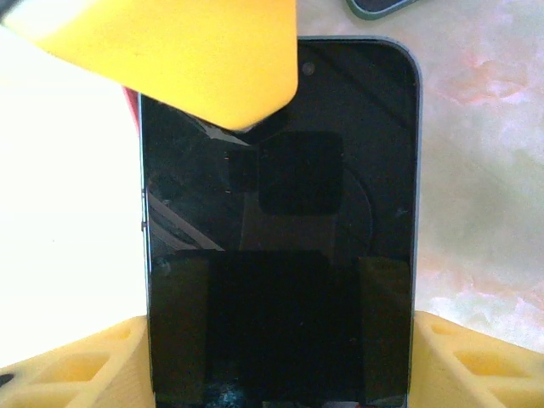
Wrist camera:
**Question:** Work out how far point (377, 355) is from point (376, 27).
(1) 0.154 m
(2) 0.234 m
(3) 0.101 m
**Answer:** 1

**Question:** Depth estimate for point (377, 355), please.
(1) 0.022 m
(2) 0.085 m
(3) 0.011 m
(4) 0.043 m
**Answer:** 2

**Question:** Between point (43, 243) and point (224, 226), how far is it?
(1) 0.147 m
(2) 0.230 m
**Answer:** 1

**Question:** camera to point (376, 27) distance pls
(1) 0.265 m
(2) 0.166 m
**Answer:** 2

**Question:** Find the depth of point (484, 247).
(1) 0.038 m
(2) 0.167 m
(3) 0.080 m
**Answer:** 2

**Question:** When you look at this photo, can you tell me which of the two, point (43, 243) or point (399, 331), is positioned farther away from the camera that took it?
(1) point (399, 331)
(2) point (43, 243)
**Answer:** 2

**Question:** Find the depth of point (224, 226).
(1) 0.041 m
(2) 0.166 m
(3) 0.021 m
(4) 0.083 m
**Answer:** 4

**Question:** So how far away from us is point (257, 127) in this picture?
(1) 0.010 m
(2) 0.082 m
(3) 0.040 m
(4) 0.020 m
**Answer:** 2

